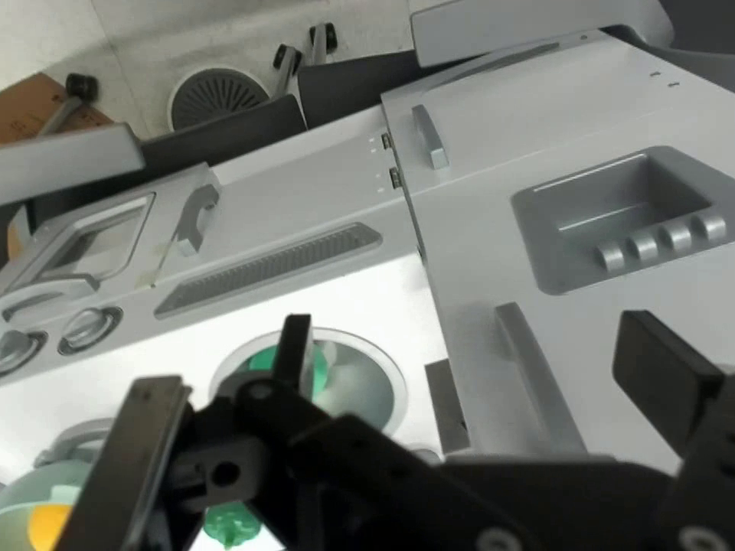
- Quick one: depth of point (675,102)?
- About 446 millimetres
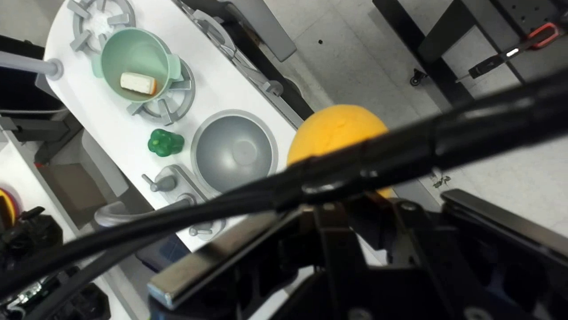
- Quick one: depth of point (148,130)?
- About 610 millimetres
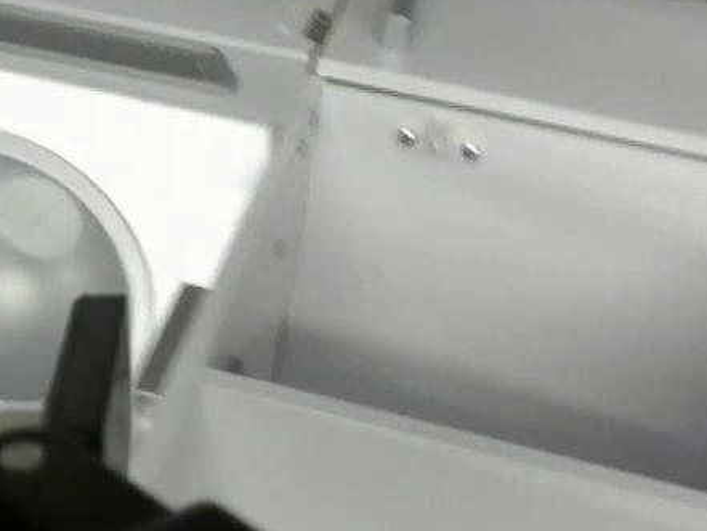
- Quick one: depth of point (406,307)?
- About 617 millimetres
